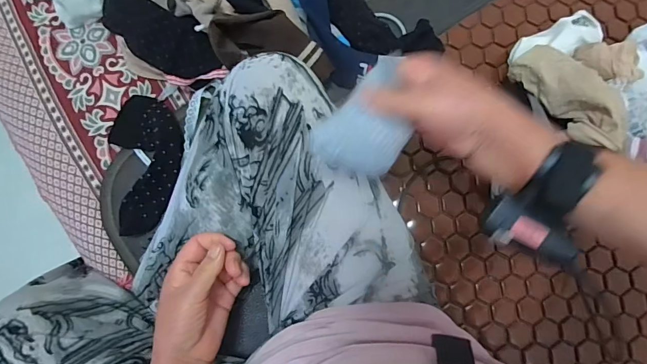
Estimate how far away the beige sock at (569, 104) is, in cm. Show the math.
Endpoints: (524, 52), (625, 151)
Real size ~ 16.8 cm
Apparent size = sqrt((625 - 524)**2 + (151 - 52)**2) = 141 px
Focal length ~ 390 px
Distance from the camera = focal length * real size / apparent size = 390 * 16.8 / 141 = 46.5 cm
